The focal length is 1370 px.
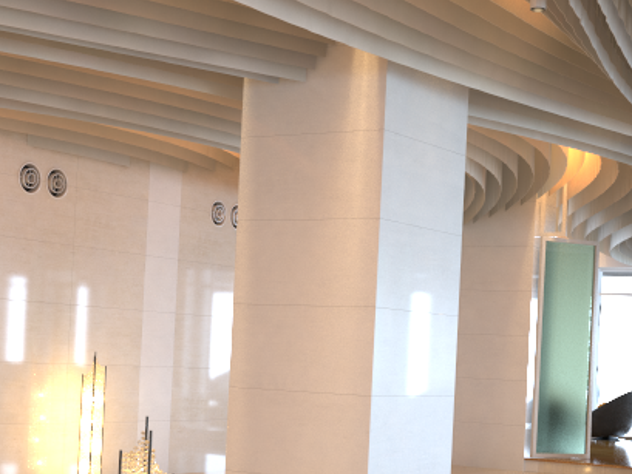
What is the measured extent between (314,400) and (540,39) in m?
3.10

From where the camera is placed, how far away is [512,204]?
19.3 meters

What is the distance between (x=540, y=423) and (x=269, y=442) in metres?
10.3

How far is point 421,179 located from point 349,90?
855mm

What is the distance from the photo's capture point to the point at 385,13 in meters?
8.71

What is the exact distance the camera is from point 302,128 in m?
10.1

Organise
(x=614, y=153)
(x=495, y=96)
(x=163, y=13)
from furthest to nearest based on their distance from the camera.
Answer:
(x=614, y=153) > (x=495, y=96) > (x=163, y=13)

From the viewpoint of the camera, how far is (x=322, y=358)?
9.80 metres

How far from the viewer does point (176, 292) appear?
54.4 ft

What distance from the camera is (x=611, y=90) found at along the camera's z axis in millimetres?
11187

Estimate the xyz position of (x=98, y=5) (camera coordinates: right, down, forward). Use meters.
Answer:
(-1.38, -1.46, 8.89)

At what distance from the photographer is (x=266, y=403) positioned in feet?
32.9

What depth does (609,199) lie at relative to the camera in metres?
18.7

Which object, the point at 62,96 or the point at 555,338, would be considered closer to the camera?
the point at 62,96

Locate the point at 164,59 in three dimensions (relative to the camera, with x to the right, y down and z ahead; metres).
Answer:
(-1.05, -1.22, 9.63)

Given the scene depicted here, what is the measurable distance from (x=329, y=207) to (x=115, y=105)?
291 centimetres

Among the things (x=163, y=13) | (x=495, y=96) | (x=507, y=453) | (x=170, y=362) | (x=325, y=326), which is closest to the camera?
(x=163, y=13)

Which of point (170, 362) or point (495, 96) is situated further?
point (170, 362)

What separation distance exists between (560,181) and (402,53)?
10159 mm

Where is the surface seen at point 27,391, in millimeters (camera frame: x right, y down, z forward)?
(-3063, 1639, 14480)

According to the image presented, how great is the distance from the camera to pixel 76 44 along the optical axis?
9.25 meters

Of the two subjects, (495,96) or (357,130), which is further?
(495,96)

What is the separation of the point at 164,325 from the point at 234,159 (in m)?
2.44
